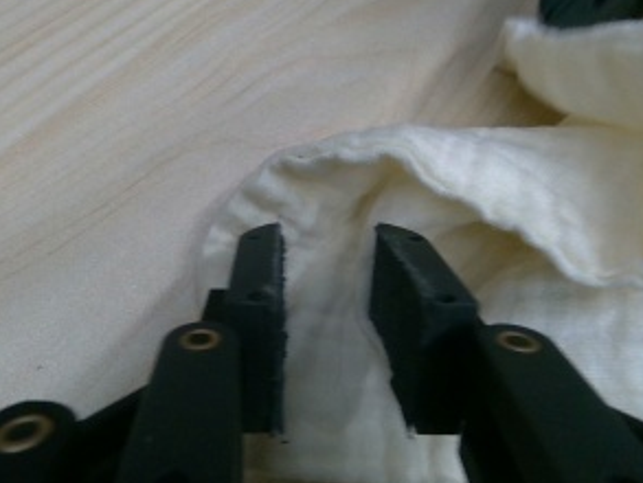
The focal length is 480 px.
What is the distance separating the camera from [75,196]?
11.6 cm

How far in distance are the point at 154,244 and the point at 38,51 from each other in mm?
69

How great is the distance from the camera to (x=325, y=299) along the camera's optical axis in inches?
3.81

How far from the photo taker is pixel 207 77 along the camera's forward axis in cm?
13.3

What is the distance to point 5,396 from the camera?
0.098 metres

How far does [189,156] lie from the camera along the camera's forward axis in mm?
124

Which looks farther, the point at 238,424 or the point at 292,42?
the point at 292,42

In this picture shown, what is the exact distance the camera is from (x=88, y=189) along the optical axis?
0.117m

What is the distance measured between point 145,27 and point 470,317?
0.123 metres

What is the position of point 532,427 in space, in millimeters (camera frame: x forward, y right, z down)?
(55, 24, 21)

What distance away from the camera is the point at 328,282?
0.098m

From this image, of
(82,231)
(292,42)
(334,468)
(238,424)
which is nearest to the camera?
(238,424)

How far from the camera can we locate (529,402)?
0.193 ft

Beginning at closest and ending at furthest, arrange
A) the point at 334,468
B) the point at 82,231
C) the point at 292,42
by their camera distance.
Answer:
the point at 334,468
the point at 82,231
the point at 292,42

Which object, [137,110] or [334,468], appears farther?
[137,110]

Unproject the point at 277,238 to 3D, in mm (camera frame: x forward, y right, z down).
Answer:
(93, -9, -1)

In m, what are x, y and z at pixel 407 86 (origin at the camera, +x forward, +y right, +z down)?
(0.142, 0.025, -0.046)

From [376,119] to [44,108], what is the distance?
9.1cm

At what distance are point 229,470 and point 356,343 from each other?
0.163ft

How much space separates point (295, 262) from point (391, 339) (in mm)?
26

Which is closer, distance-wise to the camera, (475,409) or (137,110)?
(475,409)

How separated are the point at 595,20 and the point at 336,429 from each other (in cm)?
10.3

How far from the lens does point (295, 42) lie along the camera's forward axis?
0.142 metres
